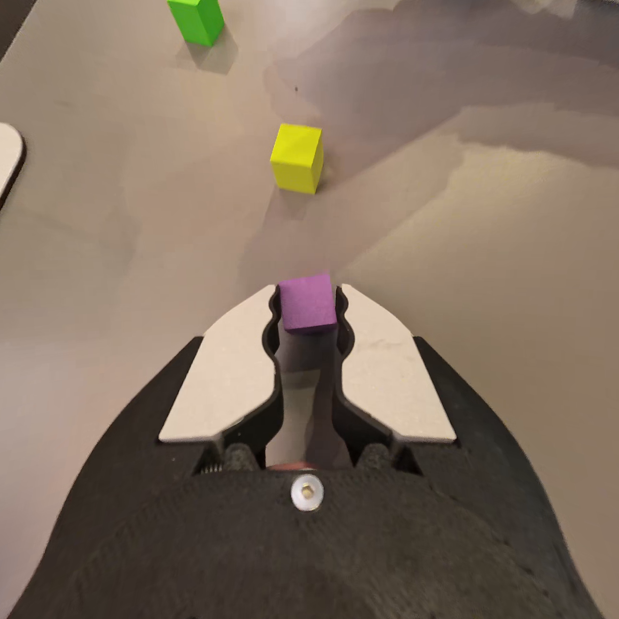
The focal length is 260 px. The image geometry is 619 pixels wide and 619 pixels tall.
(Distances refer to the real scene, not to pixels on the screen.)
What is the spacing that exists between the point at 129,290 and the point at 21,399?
0.09 m

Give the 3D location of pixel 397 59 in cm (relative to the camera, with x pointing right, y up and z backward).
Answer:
(6.3, 17.9, -18.9)

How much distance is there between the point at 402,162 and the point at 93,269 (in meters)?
0.22

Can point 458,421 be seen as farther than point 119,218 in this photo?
No

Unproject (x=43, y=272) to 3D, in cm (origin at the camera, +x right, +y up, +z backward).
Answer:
(-18.1, 2.5, -17.8)

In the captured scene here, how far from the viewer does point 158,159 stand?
0.19 meters

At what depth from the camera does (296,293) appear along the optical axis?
129mm

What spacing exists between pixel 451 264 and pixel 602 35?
19.5 cm

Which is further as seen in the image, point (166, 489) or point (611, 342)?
point (611, 342)

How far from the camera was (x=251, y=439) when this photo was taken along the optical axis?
6.9 cm

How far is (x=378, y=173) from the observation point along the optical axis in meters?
0.17

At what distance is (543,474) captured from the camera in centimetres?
12.8

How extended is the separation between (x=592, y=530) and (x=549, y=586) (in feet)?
0.45

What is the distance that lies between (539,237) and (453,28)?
168mm

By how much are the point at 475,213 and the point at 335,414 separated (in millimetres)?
153

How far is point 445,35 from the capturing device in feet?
0.62

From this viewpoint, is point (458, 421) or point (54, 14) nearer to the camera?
point (458, 421)

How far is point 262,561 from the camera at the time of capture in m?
0.04

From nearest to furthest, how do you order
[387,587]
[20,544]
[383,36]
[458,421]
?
[387,587] < [458,421] < [20,544] < [383,36]

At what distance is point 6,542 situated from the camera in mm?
144

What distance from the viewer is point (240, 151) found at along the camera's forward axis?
185 millimetres

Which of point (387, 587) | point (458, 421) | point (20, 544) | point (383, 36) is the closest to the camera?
point (387, 587)

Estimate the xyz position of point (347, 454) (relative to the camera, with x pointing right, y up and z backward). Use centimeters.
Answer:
(2.0, -7.6, -13.8)
